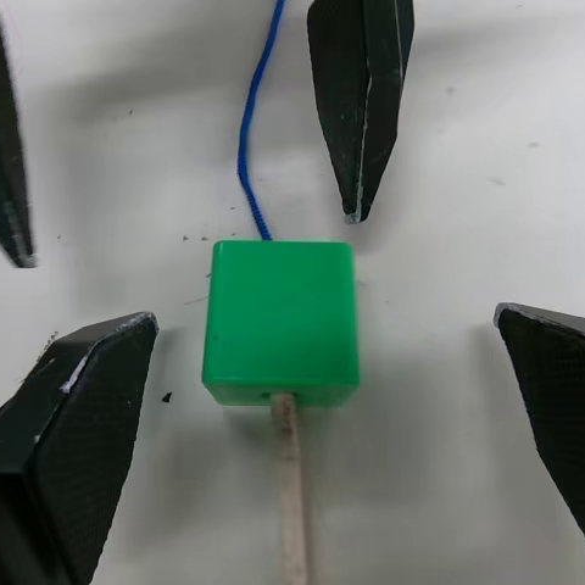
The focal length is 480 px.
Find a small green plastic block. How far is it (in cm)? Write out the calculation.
Location: (283, 316)
Edge pixels: (280, 392), (283, 242)
Size in the image = √((283 - 280)² + (392 - 242)²) = 150 px
Actual size ≈ 2.9 cm
Distance = focal length × actual size / size in the image = 480 × 2.9 / 150 = 9.3 cm
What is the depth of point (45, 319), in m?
0.116
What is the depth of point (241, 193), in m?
0.130
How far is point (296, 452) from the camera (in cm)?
10.3
